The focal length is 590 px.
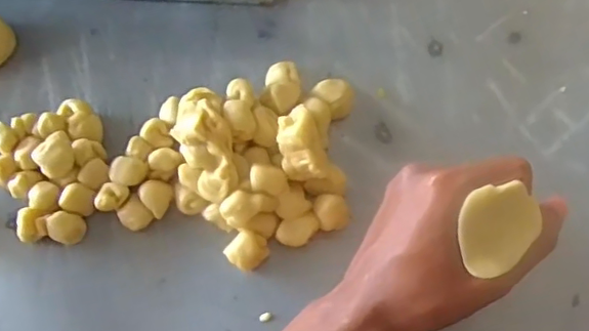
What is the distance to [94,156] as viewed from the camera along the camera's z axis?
0.371m

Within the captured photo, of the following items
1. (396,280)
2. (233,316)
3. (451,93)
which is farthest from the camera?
(451,93)

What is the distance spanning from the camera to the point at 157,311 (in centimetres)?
34.9

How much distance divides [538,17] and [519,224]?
198 mm

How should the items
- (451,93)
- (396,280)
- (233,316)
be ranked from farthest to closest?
(451,93), (233,316), (396,280)

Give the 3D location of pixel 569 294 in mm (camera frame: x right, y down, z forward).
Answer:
(163, 77, 345)

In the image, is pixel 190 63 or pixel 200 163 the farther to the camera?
pixel 190 63

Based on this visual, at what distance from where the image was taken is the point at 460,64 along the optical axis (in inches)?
16.00

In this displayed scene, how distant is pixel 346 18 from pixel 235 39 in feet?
0.259

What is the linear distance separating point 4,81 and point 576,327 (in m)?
0.406

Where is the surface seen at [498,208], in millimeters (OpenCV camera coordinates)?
(96, 21, 276)

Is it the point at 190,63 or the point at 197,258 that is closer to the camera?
the point at 197,258

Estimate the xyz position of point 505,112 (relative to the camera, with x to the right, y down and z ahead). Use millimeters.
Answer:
(140, -34, 396)

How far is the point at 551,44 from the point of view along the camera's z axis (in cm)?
41.1

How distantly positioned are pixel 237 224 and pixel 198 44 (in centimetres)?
14.1

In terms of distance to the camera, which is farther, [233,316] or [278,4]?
[278,4]

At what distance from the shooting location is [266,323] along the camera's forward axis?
34.7cm

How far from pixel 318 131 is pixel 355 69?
0.212 feet

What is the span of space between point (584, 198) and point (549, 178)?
0.078 ft

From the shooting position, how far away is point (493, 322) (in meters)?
0.341

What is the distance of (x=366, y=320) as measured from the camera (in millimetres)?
286

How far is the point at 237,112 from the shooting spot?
0.363m

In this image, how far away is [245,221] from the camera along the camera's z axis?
35.0cm
